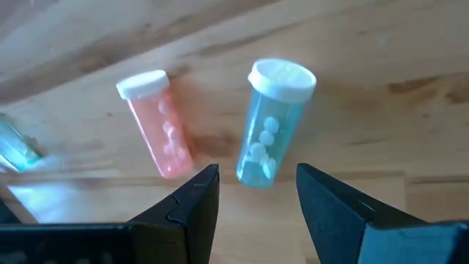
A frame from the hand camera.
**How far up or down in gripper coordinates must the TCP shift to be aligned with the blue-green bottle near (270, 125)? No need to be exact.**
Up: 2cm

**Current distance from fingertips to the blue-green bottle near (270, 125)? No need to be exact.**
2cm

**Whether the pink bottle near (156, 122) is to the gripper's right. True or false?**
False

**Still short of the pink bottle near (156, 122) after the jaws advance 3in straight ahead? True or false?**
False

